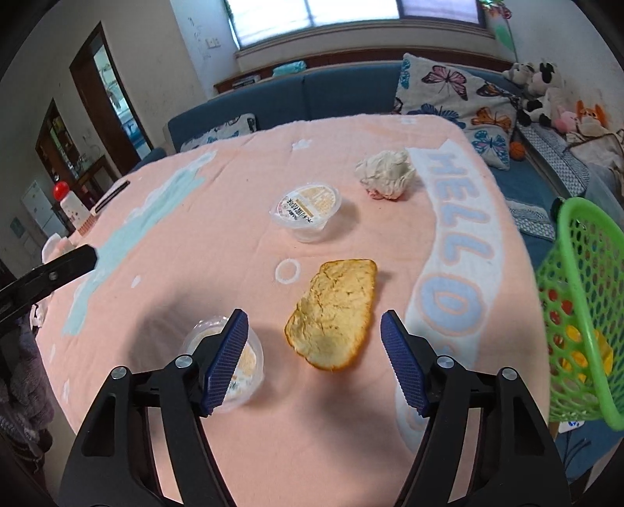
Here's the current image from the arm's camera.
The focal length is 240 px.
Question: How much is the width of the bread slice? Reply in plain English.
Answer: 55mm wide.

